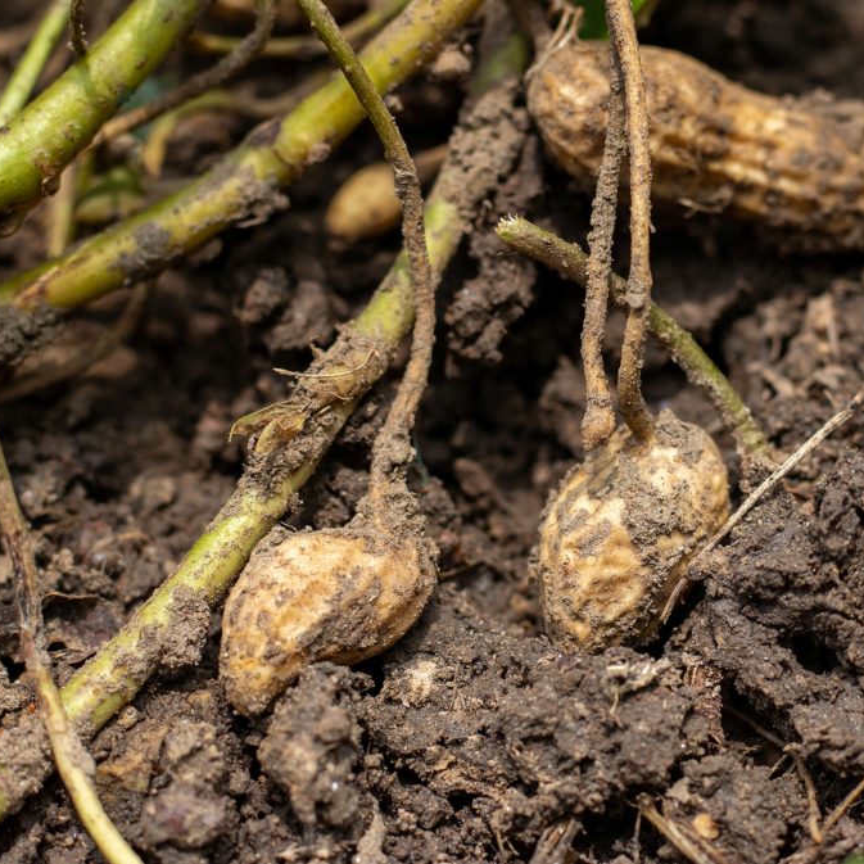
### What's the distance to the root seen at (600, 276) from the camera position? I need it in millimeters.
145 mm

### Depth of the green stem seen at (657, 328) from the viewer? I need it in millimeters.
150 mm

### What is the maximum extent of the green stem seen at (657, 328)? I need it in millimeters.
31 mm

### Estimate how far from the lens the pale tan peanut seen at (756, 149) is. I need it in millimeters.
163 mm

